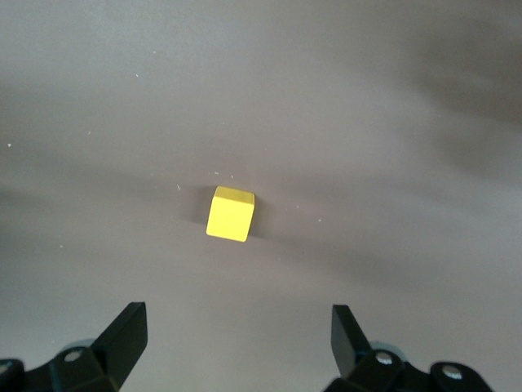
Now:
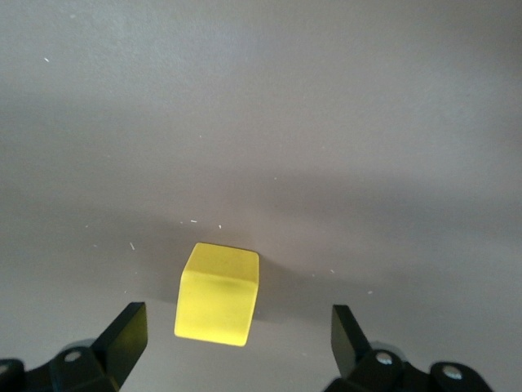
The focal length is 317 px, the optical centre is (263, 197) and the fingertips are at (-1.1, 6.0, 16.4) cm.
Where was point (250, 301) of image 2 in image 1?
[249, 214]
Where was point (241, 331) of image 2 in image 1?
[243, 232]
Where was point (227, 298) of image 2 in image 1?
[235, 213]
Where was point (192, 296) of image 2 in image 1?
[217, 211]
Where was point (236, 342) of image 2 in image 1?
[240, 239]
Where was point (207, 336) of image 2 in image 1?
[223, 234]
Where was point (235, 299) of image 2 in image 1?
[240, 213]
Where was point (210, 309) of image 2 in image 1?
[227, 218]
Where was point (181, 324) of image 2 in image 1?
[210, 227]
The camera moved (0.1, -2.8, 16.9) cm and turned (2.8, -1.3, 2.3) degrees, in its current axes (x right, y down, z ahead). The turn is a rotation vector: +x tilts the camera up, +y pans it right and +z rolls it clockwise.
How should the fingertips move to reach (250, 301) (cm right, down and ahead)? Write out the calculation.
In image 1: (249, 214)
Lens distortion: small
With the camera's turn undone = (249, 214) rotated by (-2.8, 1.3, -2.3) degrees = (257, 230)
Parallax in y = 230 - 301 = -71 px
Pixels from centre = 230 - 197 = 33 px
Depth = (focal length × move down - pixels from centre × move ahead) / parallax = (317 × (-2.8) - 33 × 16.9) / (-71) = (-887.6 - 557.7) / (-71) = -1445.3 / (-71) = 20.4 cm
Right of the camera = (x - centre x) × depth / focal length = (250 - 263) × 20.4 / 317 = -0.8 cm
Down from the camera = (y - centre y) × depth / focal length = (301 - 197) × 20.4 / 317 = 6.7 cm
From the fingertips = (right, down, depth) - fingertips = (-0.8, 6.7, 20.4) - (-1.1, 6.0, 16.4) = (0.3, 0.7, 4.0) cm
Between the fingers? no
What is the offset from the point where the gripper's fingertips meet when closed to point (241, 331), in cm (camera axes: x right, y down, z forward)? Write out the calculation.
In image 1: (243, 232)
Lens distortion: small
With the camera's turn undone = (243, 232) rotated by (-2.8, 1.3, -2.3) degrees = (252, 248)
Parallax in y = 248 - 331 = -83 px
Pixels from centre = 248 - 197 = 51 px
Depth = (focal length × move down - pixels from centre × move ahead) / parallax = (317 × (-2.8) - 51 × 16.9) / (-83) = (-887.6 - 861.9) / (-83) = -1749.5 / (-83) = 21.1 cm
Right of the camera = (x - centre x) × depth / focal length = (241 - 263) × 21.1 / 317 = -1.5 cm
Down from the camera = (y - centre y) × depth / focal length = (331 - 197) × 21.1 / 317 = 8.9 cm
From the fingertips = (right, down, depth) - fingertips = (-1.5, 8.9, 21.1) - (-1.1, 6.0, 16.4) = (-0.4, 2.9, 4.7) cm
Between the fingers? no
